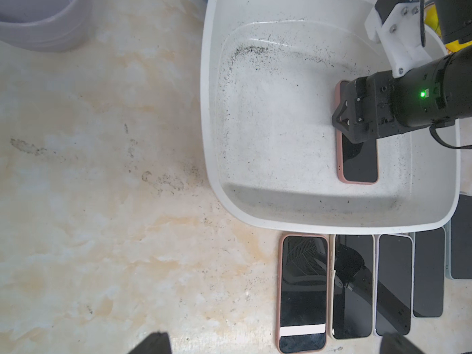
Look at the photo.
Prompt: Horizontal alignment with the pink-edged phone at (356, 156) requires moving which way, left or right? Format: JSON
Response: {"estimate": "right"}

